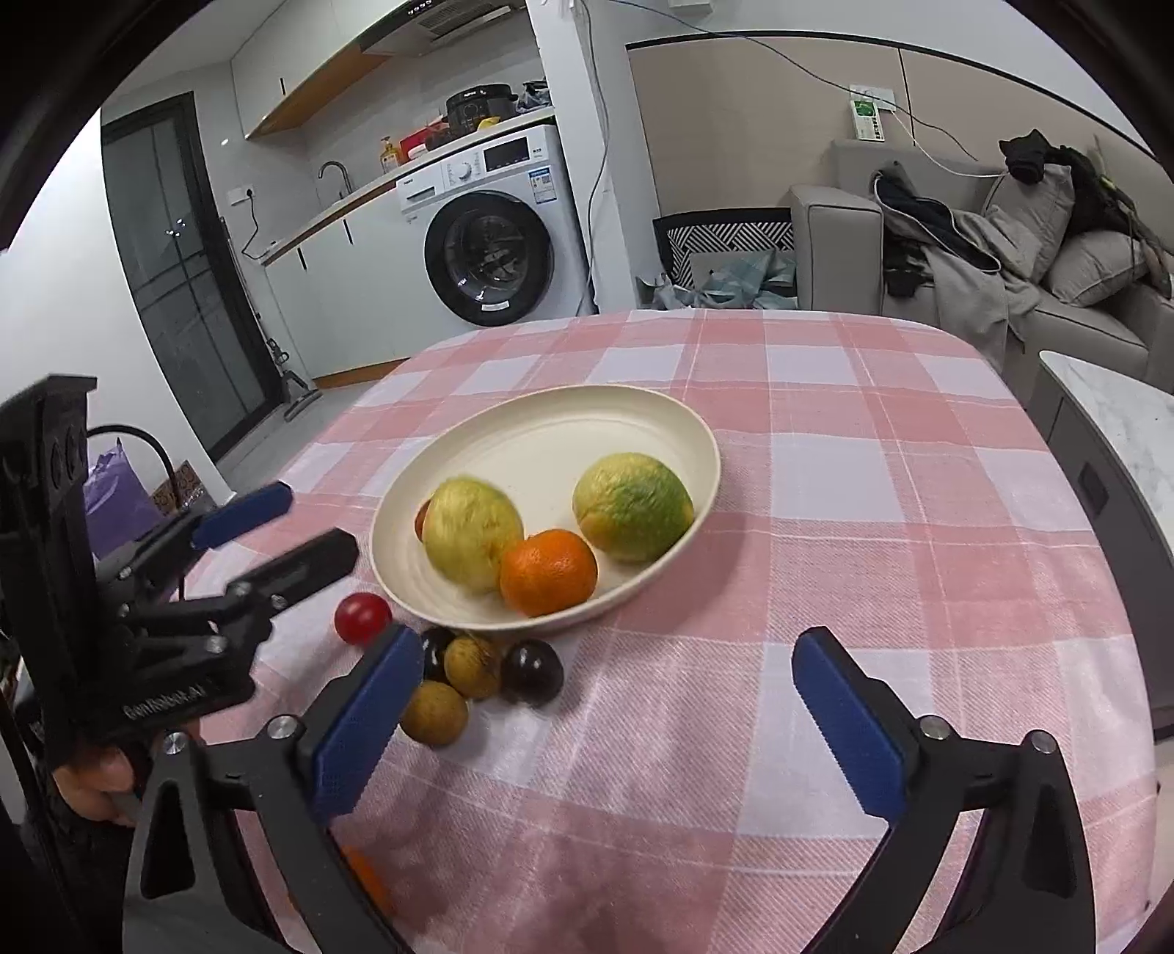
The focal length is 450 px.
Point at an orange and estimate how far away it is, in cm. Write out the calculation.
Pixel: (548, 571)
Opposite edges: (500, 589), (594, 556)
Apparent size = √((594 - 500)² + (589 - 556)²) = 100 px
Physical size ≈ 4.0 cm
Distance from the camera = focal length · physical size / apparent size = 450 · 4.0 / 100 = 18.0 cm
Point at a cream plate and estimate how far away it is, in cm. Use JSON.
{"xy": [532, 445], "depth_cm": 30.1}
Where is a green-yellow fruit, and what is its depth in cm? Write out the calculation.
Pixel: (633, 508)
Opposite edges: (591, 467), (671, 546)
Apparent size = √((671 - 591)² + (546 - 467)²) = 112 px
Physical size ≈ 4.8 cm
Distance from the camera = focal length · physical size / apparent size = 450 · 4.8 / 112 = 19.3 cm
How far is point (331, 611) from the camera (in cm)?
22.7
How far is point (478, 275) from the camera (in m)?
1.415
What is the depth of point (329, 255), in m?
1.486
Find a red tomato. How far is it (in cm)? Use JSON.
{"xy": [365, 614], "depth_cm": 19.0}
